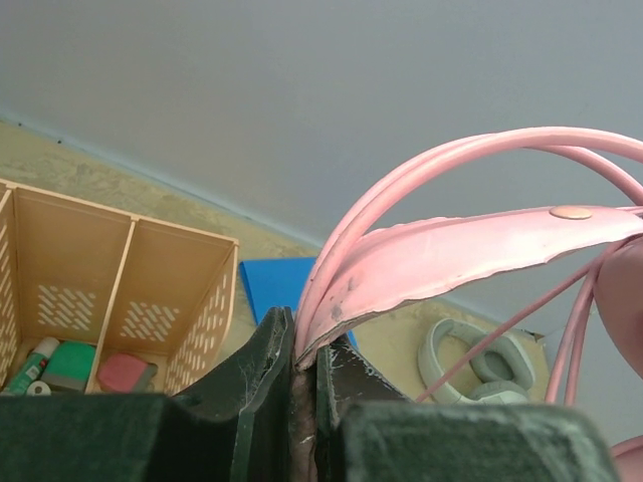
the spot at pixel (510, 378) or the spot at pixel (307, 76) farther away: The spot at pixel (510, 378).
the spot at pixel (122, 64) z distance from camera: 57 centimetres.
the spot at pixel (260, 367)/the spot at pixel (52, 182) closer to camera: The spot at pixel (260, 367).
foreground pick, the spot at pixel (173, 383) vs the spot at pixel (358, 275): The spot at pixel (358, 275).
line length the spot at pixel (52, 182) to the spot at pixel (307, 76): 39 centimetres.
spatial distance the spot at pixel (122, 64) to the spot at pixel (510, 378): 78 centimetres.
